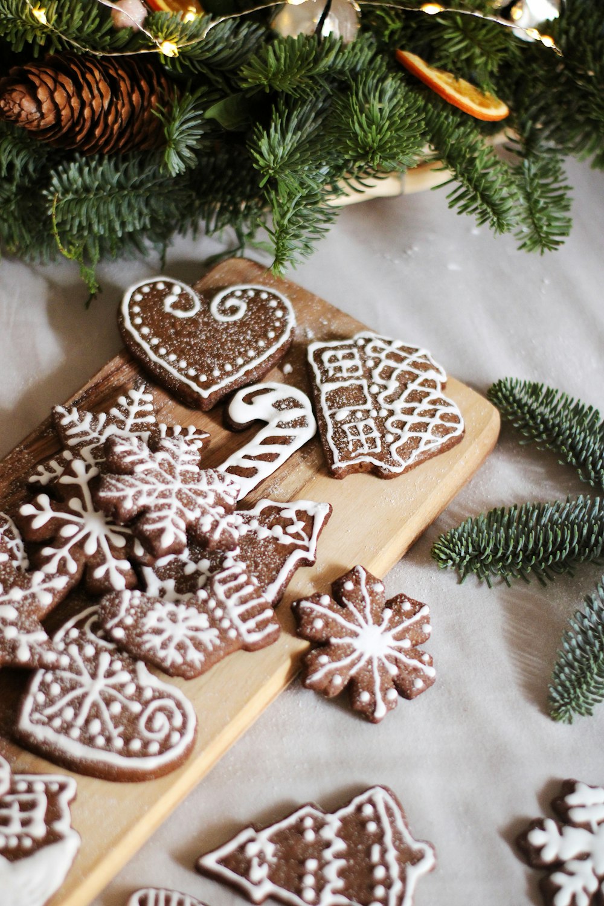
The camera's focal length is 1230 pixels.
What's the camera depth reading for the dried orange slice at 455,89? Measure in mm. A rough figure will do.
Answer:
I'd say 605 millimetres.
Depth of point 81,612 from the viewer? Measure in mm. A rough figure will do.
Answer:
539 millimetres from the camera.
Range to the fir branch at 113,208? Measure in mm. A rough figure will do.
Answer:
609 millimetres or so.
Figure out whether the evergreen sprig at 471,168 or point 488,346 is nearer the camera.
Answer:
The evergreen sprig at 471,168 is closer.
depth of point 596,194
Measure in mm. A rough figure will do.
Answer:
Estimated at 765 millimetres.
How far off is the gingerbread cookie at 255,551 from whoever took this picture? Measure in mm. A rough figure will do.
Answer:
Looks like 558 millimetres.
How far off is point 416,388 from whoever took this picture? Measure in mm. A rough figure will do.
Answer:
Point 416,388 sits about 618 millimetres away.
